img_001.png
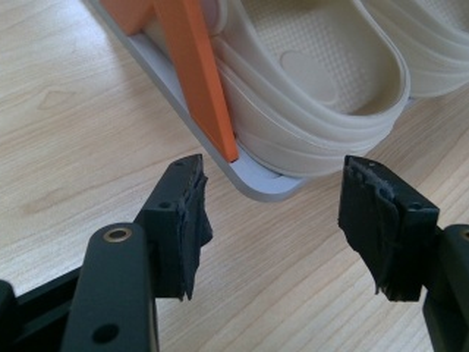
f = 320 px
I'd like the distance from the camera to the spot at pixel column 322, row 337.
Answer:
about 6.1in
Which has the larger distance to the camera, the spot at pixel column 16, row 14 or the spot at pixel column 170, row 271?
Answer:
the spot at pixel column 16, row 14
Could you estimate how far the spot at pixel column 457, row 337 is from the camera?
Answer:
about 2.5in
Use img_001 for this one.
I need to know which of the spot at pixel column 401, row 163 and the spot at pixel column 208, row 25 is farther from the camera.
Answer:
the spot at pixel column 401, row 163
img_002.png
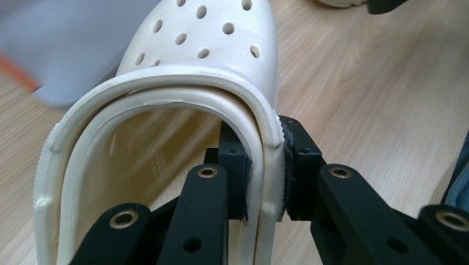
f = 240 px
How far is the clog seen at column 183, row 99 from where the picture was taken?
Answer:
about 3.3in
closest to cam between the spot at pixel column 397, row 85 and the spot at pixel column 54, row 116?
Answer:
the spot at pixel column 54, row 116
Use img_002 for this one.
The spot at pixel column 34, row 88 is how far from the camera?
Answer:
about 7.2in
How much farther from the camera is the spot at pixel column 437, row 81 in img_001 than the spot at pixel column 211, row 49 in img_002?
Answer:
3.9in
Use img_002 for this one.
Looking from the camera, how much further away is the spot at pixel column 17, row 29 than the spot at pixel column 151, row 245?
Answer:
about 5.7in
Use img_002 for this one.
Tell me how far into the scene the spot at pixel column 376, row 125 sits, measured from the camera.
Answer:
about 8.8in
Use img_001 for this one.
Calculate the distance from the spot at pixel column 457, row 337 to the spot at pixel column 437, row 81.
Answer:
about 7.2in
